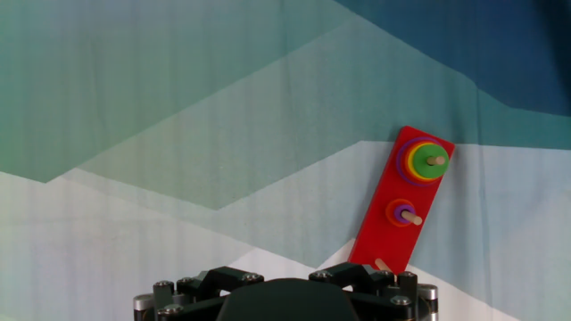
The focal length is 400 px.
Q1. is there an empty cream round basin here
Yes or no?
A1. No.

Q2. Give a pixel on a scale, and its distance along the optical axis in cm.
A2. Can't see any scale.

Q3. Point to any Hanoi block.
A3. [424, 160]

